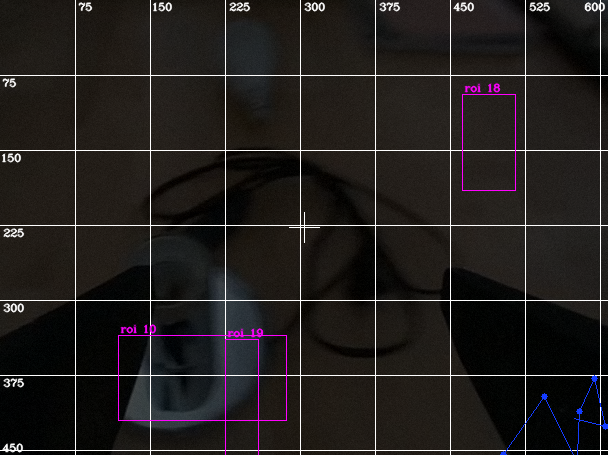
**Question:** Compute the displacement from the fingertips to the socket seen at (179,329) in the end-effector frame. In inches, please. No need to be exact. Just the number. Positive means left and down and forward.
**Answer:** 2, 3, 3

